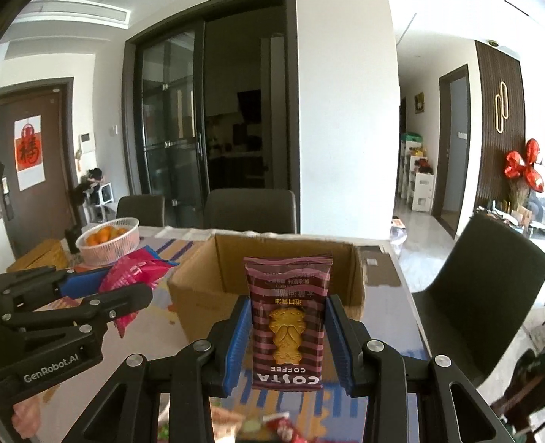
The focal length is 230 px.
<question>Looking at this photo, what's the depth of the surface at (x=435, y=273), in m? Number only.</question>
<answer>1.622</answer>
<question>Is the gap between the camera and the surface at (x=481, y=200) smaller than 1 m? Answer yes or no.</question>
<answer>No</answer>
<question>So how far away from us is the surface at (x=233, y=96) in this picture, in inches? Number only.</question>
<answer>114.6</answer>
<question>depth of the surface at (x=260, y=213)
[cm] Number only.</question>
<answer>87.0</answer>
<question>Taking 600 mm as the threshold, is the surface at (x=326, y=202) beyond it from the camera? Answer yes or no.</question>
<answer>Yes</answer>
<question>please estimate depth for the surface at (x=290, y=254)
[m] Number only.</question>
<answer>0.360</answer>
